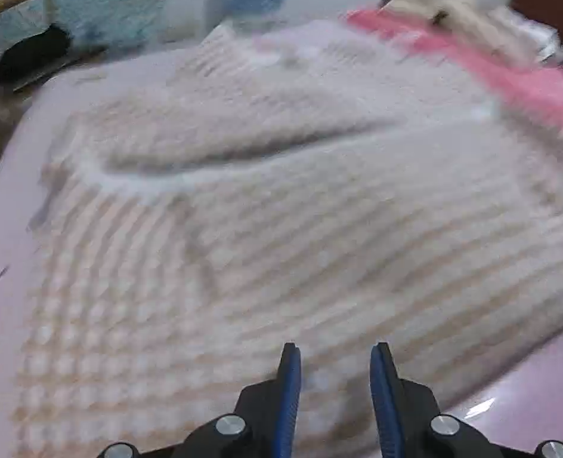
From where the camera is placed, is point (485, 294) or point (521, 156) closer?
point (485, 294)

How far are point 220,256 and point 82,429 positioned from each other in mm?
101

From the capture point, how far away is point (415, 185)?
192mm

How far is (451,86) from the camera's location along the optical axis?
33.8cm

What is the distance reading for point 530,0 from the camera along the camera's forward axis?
5.844 ft

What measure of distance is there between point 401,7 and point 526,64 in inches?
10.66

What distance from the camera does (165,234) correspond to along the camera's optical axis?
0.618ft

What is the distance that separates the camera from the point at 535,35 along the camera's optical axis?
667 millimetres

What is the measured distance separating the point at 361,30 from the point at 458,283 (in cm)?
63.7

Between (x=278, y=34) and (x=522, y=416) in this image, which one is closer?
(x=522, y=416)

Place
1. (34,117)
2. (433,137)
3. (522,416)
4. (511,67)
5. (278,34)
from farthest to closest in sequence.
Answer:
(278,34)
(511,67)
(34,117)
(433,137)
(522,416)

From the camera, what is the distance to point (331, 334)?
0.137m

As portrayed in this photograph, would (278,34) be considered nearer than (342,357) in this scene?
No

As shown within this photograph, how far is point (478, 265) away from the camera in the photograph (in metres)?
0.150

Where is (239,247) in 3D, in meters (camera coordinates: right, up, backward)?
(-0.020, -0.009, -0.176)

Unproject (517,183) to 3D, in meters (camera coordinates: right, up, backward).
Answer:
(0.161, 0.036, -0.216)

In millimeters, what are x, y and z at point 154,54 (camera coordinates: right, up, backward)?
(-226, 305, -561)

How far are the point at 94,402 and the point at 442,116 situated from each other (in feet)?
1.002

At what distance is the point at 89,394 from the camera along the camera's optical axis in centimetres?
12.4

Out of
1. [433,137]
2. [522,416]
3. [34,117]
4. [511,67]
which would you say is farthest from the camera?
[511,67]

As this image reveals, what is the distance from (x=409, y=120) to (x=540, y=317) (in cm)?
17.8

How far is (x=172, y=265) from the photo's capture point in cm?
17.5

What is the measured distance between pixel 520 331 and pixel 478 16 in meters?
0.684
